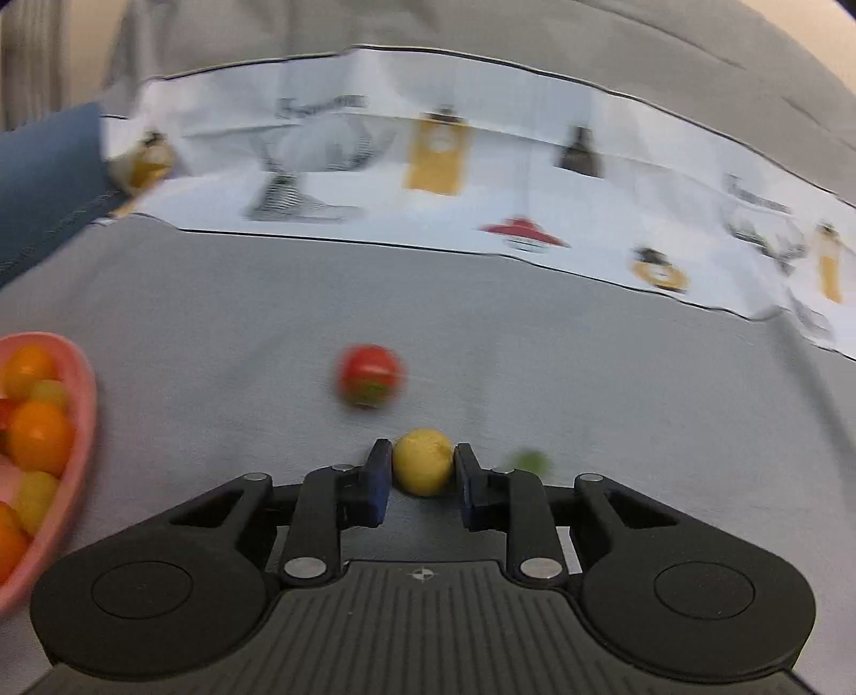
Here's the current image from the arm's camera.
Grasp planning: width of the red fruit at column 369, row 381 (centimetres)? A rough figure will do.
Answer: Approximately 3 centimetres.
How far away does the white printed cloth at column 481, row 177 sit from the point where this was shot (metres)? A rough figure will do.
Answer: Approximately 0.42 metres.
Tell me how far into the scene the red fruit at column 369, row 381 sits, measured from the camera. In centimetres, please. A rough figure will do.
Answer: Approximately 18 centimetres.
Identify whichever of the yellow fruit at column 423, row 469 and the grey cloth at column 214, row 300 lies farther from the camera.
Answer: The grey cloth.
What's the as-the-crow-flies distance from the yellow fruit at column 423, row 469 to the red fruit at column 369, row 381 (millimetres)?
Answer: Approximately 60 millimetres.
